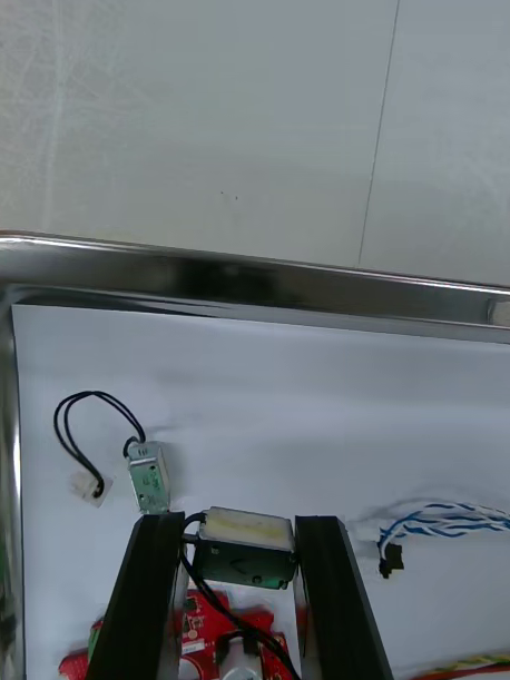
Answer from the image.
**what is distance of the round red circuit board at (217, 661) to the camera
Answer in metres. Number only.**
0.174

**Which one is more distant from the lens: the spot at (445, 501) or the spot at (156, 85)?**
spot at (445, 501)

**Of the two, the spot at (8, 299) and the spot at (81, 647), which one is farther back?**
spot at (81, 647)

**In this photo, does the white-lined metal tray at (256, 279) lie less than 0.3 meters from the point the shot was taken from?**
yep

